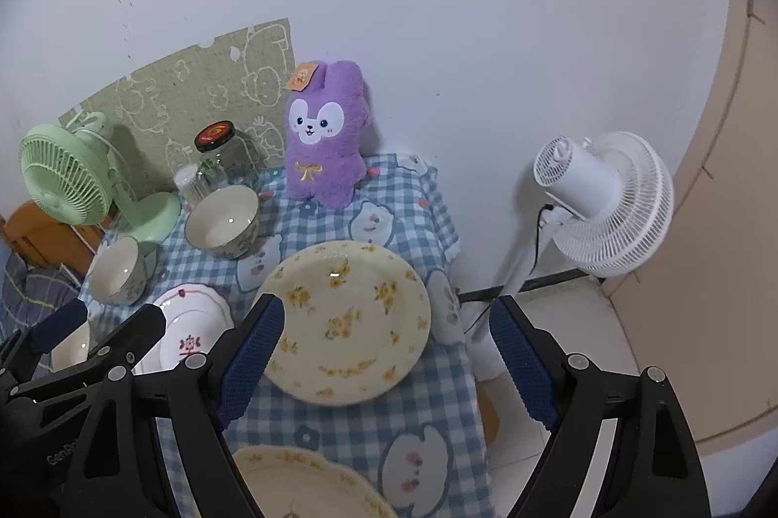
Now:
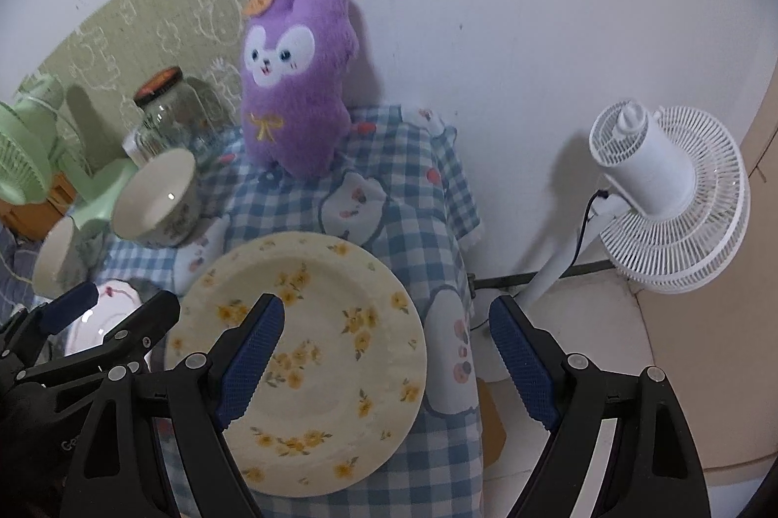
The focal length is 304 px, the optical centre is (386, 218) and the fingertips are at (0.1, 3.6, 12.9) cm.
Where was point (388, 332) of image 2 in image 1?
[405, 294]
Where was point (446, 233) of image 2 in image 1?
[434, 238]
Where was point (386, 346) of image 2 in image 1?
[404, 303]
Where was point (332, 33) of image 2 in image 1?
[355, 108]
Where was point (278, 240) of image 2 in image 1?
[327, 245]
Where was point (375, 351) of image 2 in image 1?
[397, 306]
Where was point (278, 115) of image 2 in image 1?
[319, 163]
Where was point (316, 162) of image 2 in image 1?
[343, 196]
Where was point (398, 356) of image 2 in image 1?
[413, 306]
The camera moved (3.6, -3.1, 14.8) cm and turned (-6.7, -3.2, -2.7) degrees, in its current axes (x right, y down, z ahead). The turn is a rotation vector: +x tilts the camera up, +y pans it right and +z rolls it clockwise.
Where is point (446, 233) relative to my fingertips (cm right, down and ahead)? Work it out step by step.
Match in image 1: (434, 238)
Lens distortion: small
Corrected for the turn = (434, 238) rotated by (6.7, 3.2, 2.7) degrees = (451, 205)
Shift in y = 205 - 233 = -28 px
Pixels from centre = 205 - 218 = -13 px
Depth = (focal length · move down - pixels from centre · move ahead) / shift = (304 · (-3.1) - (-13) · 14.8) / (-28) = (-942.4 - (-192.4)) / (-28) = -750 / (-28) = 26.8 cm
Right of the camera = (x - centre x) · depth / focal length = (446 - 386) · 26.8 / 304 = 5.3 cm
Down from the camera = (y - centre y) · depth / focal length = (233 - 218) · 26.8 / 304 = 1.3 cm
Offset = (right, down, depth) - fingertips = (5.3, 1.3, 26.8) - (0.1, 3.6, 12.9) = (5.2, -2.3, 13.9) cm
Is that point where the fingertips would close? no
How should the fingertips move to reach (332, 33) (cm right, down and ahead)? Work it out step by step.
Match in image 1: (355, 108)
Lens distortion: too large to triangulate
Estimated depth ≈ 23.9 cm
Right of the camera ≈ -4.9 cm
Down from the camera ≈ -16.9 cm
Offset = (right, down, depth) - fingertips = (-4.9, -16.9, 23.9) - (0.1, 3.6, 12.9) = (-5.0, -20.5, 11.0) cm
Is that point where the fingertips would close? no
